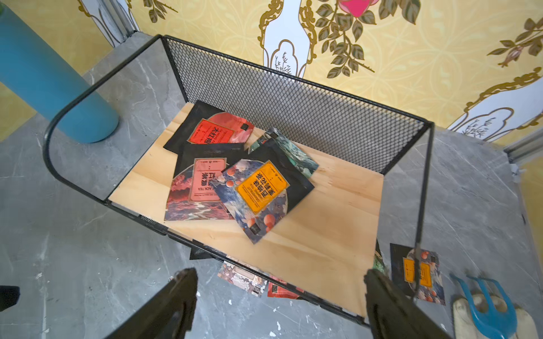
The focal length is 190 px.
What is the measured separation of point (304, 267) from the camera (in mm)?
191

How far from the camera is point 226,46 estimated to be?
22.01 inches

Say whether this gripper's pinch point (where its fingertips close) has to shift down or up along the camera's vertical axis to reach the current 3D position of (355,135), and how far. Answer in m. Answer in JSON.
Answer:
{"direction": "up", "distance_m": 0.089}

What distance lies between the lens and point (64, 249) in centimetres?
32.8

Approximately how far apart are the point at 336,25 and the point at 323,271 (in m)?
0.487

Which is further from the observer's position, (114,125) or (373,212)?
(114,125)

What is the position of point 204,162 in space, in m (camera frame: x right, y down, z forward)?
(-0.088, -0.010, 0.229)

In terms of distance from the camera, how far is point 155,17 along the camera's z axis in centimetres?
55.9

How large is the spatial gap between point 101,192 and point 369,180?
1.578 ft

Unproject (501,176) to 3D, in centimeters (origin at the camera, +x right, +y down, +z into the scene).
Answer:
(54.8, 1.3, 46.6)

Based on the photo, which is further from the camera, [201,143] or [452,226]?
[452,226]

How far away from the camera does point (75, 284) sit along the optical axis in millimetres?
307

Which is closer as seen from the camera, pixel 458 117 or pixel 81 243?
pixel 81 243

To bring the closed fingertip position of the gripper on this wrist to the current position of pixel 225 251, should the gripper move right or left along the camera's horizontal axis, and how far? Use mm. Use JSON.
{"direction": "left", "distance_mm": 54}

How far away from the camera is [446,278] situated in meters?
0.353

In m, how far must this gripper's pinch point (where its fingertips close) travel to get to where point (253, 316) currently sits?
0.272

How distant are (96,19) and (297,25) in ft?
1.908

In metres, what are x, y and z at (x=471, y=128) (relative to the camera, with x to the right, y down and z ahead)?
(0.534, -0.110, 0.524)

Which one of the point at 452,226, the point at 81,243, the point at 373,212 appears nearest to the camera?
the point at 373,212

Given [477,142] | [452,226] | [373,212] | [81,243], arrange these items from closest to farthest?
[373,212] → [81,243] → [452,226] → [477,142]

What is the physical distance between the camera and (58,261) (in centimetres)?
32.0

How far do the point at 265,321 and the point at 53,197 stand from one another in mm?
450

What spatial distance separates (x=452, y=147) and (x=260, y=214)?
56.2cm

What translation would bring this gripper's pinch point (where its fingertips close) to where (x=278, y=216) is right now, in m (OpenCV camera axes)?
(0.000, -0.004, 0.114)

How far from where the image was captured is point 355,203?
22.5 cm

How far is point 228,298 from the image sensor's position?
31.3cm

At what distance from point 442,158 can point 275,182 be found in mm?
486
